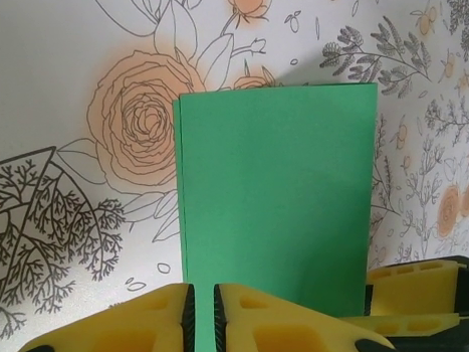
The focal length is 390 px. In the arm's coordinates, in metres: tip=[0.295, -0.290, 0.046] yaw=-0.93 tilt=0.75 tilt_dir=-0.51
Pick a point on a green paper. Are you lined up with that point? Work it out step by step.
Green paper: pixel (275, 161)
Spot straight below the gripper: (137, 259)
Offset right in the image: about 0.055 m
Offset up in the image: about 0.024 m
Image right, in the arm's axes = (cos(yaw), sin(yaw)) = (cos(-0.93), sin(-0.93)) = (0.598, -0.802)
Image up, in the arm's axes = (-sin(yaw), cos(yaw)) = (0.802, 0.598)
Move = offset right * image right + offset up * image up = 0.055 * (0.598, -0.802) + 0.024 * (0.802, 0.598) = (0.052, -0.030) m
Target = tip + move = (0.295, -0.290) + (0.052, -0.030) = (0.347, -0.320) m
Length of the move = sqrt(0.052^2 + (-0.030)^2) = 0.060 m
Lined up (within 0.02 m)? 0.060 >= 0.02, so no
